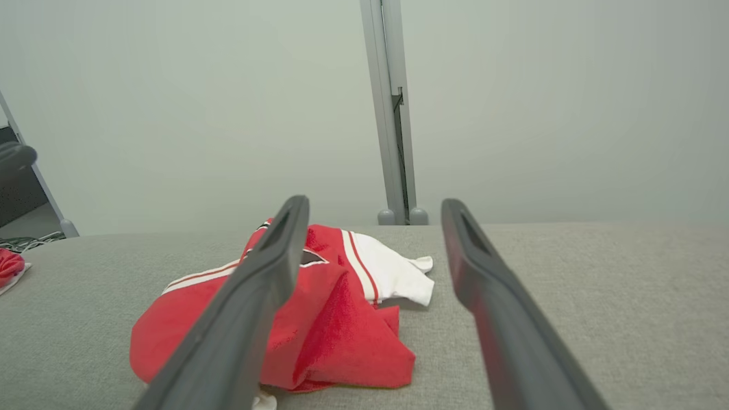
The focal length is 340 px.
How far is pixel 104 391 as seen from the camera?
0.259 meters

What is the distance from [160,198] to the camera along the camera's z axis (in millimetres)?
870

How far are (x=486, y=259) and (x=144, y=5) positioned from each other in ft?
2.770

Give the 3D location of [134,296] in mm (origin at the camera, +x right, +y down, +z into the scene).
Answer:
(-245, 97, 368)

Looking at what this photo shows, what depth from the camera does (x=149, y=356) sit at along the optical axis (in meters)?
0.211

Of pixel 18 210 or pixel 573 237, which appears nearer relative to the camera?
pixel 573 237

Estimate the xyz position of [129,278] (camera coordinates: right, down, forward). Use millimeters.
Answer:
(-277, 87, 408)

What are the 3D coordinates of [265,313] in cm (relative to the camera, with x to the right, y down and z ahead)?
(-2.2, 2.4, 7.5)

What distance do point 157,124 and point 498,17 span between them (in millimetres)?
745

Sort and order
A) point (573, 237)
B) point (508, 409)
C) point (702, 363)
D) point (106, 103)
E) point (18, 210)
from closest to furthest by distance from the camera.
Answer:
point (508, 409) < point (702, 363) < point (573, 237) < point (106, 103) < point (18, 210)

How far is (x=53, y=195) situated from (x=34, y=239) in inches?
31.59

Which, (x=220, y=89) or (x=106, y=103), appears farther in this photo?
(x=106, y=103)

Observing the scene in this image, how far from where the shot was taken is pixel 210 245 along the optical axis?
1.519ft

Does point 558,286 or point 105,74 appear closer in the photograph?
point 558,286

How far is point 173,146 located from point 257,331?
0.849 metres

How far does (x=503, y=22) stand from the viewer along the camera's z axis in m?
0.527

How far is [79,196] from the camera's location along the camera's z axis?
37.01 inches

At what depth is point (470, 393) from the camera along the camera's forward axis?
217mm

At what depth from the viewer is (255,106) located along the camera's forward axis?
694 millimetres

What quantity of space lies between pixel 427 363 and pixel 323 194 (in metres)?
0.548

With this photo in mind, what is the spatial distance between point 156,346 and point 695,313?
1.269 ft

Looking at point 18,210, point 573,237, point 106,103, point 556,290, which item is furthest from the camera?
point 18,210

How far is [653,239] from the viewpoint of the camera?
1.101ft
